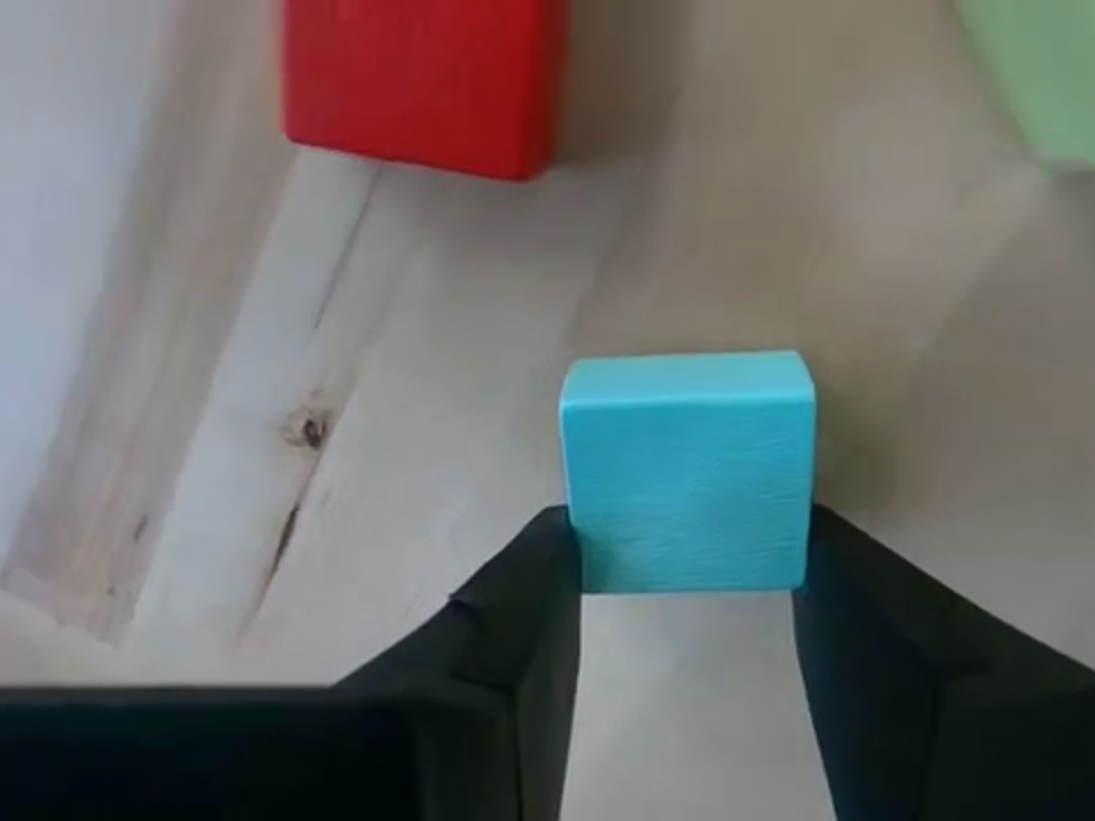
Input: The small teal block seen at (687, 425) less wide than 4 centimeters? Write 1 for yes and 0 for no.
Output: 1
